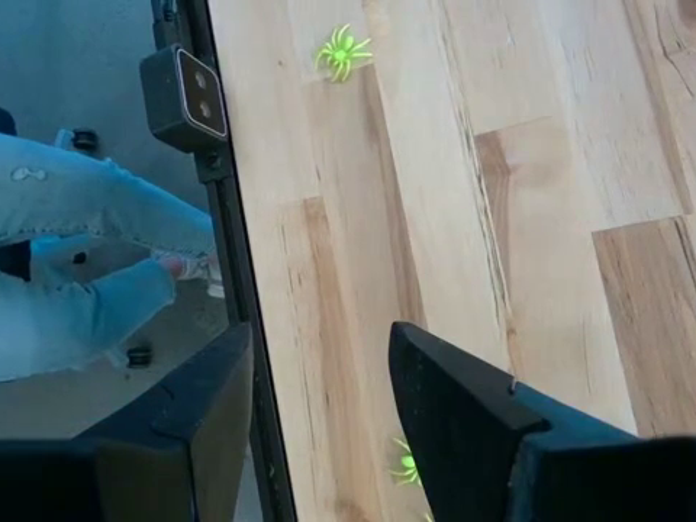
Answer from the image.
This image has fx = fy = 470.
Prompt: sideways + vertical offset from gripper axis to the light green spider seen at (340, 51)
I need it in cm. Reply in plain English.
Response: Aligning the claw with the light green spider seen at (340, 51) in gripper coordinates takes 2.3 centimeters to the right and 7.4 centimeters up.

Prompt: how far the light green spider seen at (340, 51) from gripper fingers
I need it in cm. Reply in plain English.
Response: Straight-line range from the fingertips to the light green spider seen at (340, 51): 22.3 centimeters.

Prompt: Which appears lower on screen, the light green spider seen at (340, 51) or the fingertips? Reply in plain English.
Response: In the picture, the fingertips appear lower than the light green spider seen at (340, 51).

